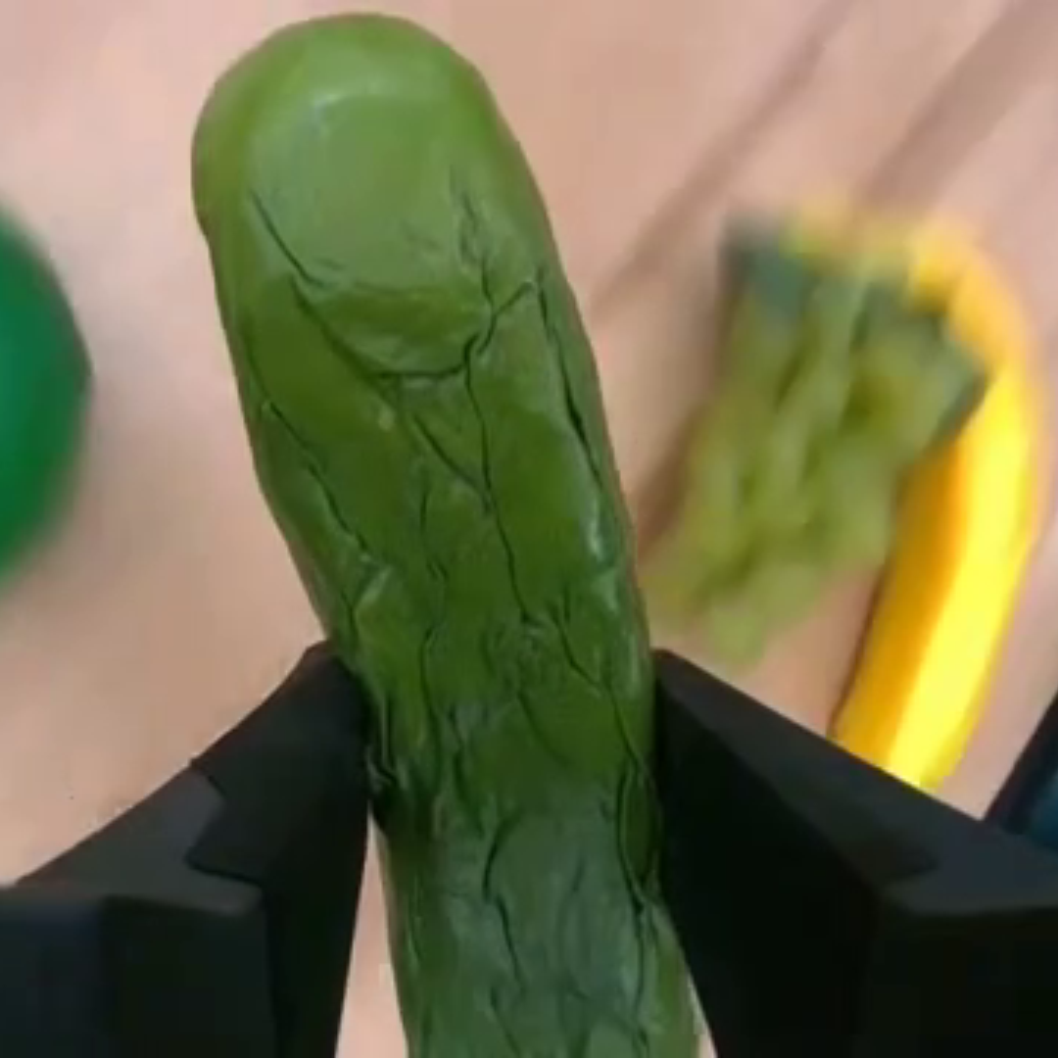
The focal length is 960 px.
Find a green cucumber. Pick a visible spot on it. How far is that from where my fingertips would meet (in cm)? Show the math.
Where the fingertips would meet: at (498, 704), depth: about 11.0 cm
Green cucumber: at (404, 442), depth: about 8.3 cm
Ahead = object depth - fingertip depth = 8.3 - 11.0 = -2.7 cm
Right of the fingertips: about -1.1 cm
Down from the fingertips: about -2.7 cm
Distance = sqrt(ahead^2 + right^2 + down^2) = sqrt((-2.7)^2 + (-1.1)^2 + (-2.7)^2) = 4.0 cm
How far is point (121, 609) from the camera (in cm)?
23.3
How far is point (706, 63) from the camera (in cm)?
29.1
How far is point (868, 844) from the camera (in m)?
0.063
